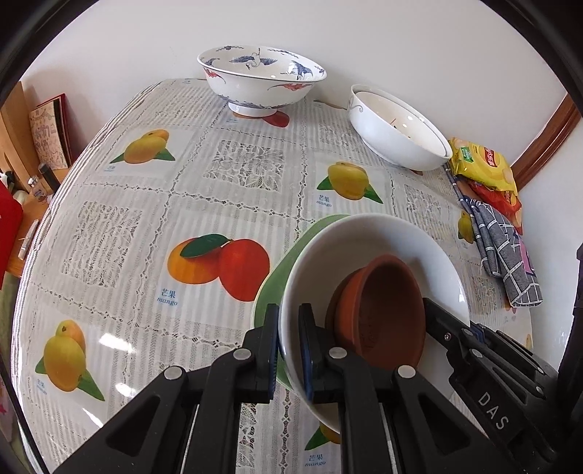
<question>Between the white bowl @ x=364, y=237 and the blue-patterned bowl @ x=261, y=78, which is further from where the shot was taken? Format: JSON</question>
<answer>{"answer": "blue-patterned bowl"}</answer>
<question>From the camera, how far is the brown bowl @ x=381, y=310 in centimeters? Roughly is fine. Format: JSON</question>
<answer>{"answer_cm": 13}</answer>
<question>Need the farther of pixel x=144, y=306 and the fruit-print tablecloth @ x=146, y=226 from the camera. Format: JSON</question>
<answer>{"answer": "fruit-print tablecloth @ x=146, y=226"}</answer>
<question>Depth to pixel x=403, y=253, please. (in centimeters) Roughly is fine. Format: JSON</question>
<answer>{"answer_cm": 13}</answer>
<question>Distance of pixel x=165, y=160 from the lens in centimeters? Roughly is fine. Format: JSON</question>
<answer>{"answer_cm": 20}</answer>
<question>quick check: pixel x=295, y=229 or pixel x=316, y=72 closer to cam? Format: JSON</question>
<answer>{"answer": "pixel x=295, y=229"}</answer>
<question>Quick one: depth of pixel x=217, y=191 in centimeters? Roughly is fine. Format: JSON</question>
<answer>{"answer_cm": 20}</answer>
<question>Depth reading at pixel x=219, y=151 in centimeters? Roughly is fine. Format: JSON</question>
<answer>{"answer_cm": 23}</answer>
